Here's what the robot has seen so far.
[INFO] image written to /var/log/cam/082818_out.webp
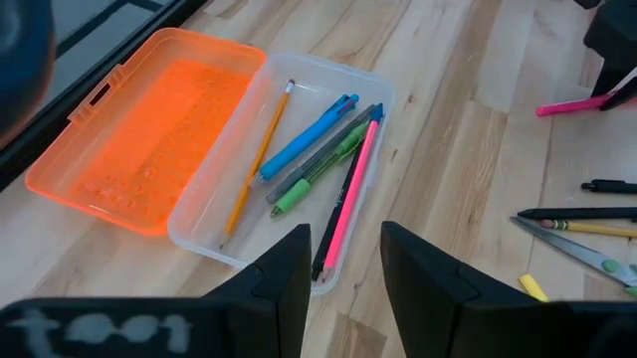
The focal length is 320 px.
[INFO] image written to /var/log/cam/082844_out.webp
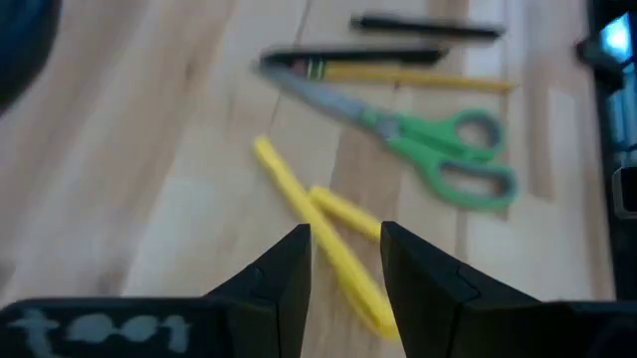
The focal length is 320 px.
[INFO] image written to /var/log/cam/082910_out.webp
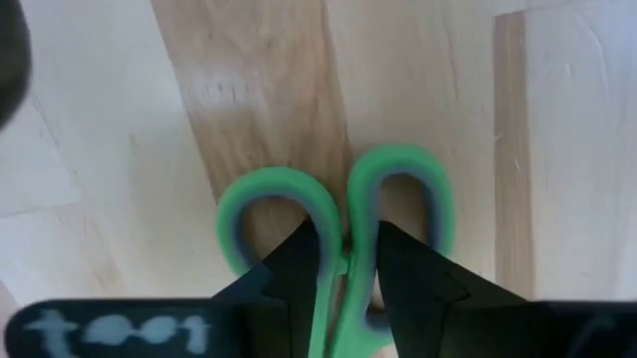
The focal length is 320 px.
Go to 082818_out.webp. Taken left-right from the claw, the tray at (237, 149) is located 89 mm to the left.
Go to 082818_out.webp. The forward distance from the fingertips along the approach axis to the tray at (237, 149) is 198 mm.
